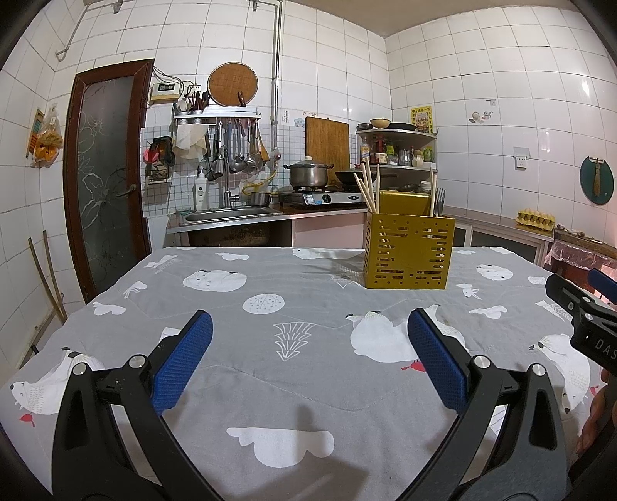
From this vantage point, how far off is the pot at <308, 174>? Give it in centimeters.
139.6 centimeters

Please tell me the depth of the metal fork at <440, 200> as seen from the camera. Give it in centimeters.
40.4 centimeters

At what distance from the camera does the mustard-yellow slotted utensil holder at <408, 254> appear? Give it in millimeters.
372 millimeters

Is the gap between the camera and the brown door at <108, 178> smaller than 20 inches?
No

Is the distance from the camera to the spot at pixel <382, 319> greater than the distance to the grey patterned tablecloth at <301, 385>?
Yes

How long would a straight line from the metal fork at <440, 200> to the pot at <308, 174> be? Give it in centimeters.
108.0 centimeters

